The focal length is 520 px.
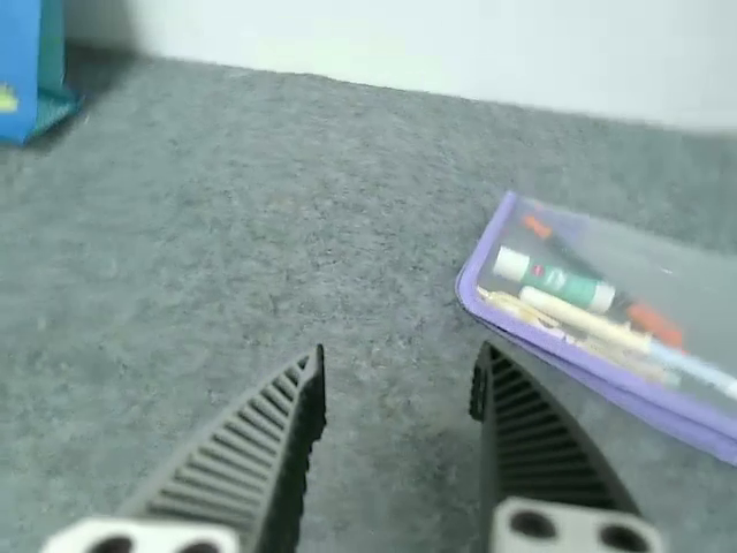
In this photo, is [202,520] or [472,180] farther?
[472,180]

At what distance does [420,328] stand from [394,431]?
0.06 metres

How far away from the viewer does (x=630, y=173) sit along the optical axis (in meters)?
0.37

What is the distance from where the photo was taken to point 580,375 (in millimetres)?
255

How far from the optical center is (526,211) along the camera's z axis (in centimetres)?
32.3

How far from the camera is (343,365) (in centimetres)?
25.3

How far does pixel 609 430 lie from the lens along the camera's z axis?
0.812 feet

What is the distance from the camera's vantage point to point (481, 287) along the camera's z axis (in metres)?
0.28

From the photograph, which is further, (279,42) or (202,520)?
(279,42)

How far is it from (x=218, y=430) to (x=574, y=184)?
325 mm

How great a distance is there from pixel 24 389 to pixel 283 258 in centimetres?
13.4

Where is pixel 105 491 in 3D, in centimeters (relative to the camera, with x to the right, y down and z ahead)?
(-10.1, 8.8, 21.2)

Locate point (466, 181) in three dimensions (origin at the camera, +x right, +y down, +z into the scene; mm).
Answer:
(72, -59, 343)

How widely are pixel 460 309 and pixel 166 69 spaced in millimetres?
248

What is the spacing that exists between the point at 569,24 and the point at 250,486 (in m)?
0.38

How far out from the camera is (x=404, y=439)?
0.775 ft

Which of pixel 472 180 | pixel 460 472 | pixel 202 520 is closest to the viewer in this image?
pixel 202 520

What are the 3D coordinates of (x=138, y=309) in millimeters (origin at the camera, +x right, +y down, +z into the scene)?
(-107, 18, 258)

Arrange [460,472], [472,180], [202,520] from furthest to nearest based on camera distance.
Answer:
[472,180] → [460,472] → [202,520]

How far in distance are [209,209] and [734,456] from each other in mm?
293

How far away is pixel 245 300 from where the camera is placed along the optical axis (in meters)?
0.27

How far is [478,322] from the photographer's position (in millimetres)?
274

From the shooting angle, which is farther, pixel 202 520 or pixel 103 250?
pixel 103 250
